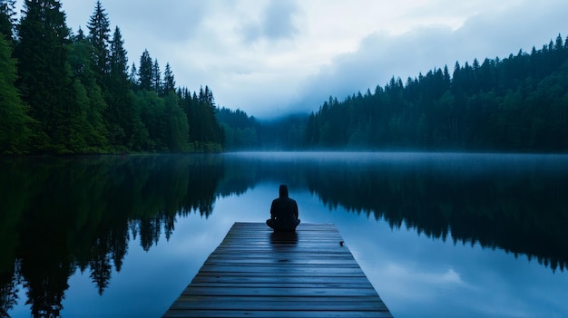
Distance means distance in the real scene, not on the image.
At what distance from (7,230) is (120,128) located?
58.5 meters

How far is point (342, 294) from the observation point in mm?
5914

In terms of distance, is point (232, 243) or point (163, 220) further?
point (163, 220)

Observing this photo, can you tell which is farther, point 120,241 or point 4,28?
point 4,28

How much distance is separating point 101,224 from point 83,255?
13.5 ft

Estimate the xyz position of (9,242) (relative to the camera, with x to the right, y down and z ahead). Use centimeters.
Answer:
(-792, 241, 1062)

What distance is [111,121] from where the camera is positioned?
211 ft

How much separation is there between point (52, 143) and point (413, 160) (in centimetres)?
6382

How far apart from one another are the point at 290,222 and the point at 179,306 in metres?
5.69

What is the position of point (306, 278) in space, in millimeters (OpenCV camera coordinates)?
(408, 2197, 6750)

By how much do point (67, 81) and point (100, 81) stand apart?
1823cm

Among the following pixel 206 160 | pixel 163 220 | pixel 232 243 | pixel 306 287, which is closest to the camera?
pixel 306 287

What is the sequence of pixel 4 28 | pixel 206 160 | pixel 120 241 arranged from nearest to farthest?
pixel 120 241
pixel 4 28
pixel 206 160

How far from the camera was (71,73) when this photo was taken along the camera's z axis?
173ft

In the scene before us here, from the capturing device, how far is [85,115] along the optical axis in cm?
5188

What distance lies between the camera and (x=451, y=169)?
153ft

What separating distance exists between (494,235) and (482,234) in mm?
408

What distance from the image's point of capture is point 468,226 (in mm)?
15742

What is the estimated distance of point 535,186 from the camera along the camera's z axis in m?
28.6

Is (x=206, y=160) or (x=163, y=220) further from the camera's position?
(x=206, y=160)

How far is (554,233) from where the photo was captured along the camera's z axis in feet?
47.2

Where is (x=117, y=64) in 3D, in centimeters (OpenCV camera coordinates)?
(-3608, -2045, 7975)

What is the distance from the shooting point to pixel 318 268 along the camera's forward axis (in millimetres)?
7426
